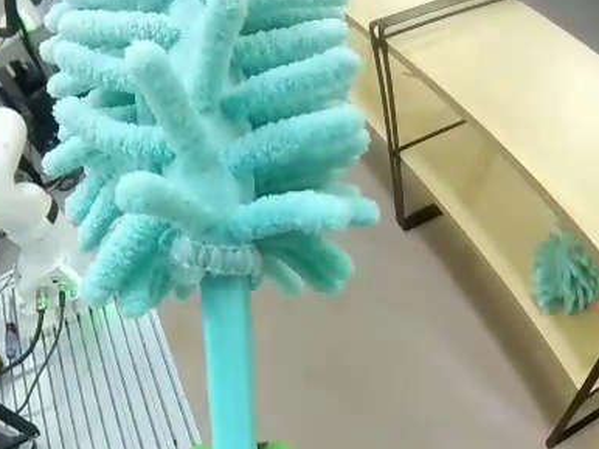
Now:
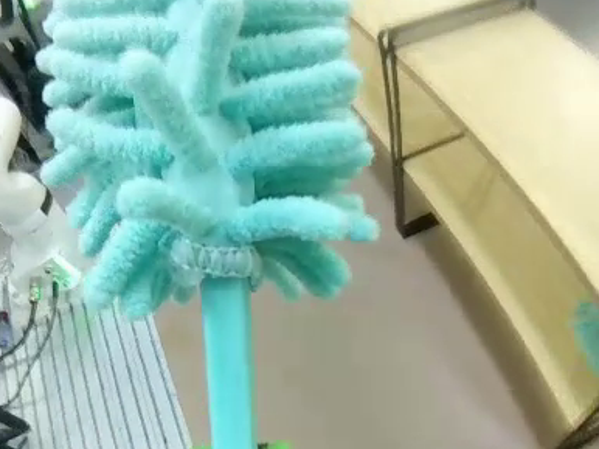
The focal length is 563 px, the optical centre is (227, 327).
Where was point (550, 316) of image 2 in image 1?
[551, 289]
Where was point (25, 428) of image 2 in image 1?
[34, 432]
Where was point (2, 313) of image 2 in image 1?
[9, 324]
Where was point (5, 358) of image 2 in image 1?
[13, 368]
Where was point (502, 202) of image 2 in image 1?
[498, 185]
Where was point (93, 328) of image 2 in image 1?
[101, 335]
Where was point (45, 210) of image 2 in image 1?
[51, 219]
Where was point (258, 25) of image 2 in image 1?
moved
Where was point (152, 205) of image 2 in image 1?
moved
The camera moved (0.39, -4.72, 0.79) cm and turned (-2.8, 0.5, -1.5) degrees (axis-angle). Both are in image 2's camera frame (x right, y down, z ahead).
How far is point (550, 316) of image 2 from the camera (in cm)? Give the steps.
In image 1: (551, 289)
Lens distortion: too large to triangulate
Estimated depth ≈ 54.1 cm
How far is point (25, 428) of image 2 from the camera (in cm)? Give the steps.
In image 1: (34, 432)
Lens distortion: too large to triangulate
Estimated depth ≈ 91.1 cm
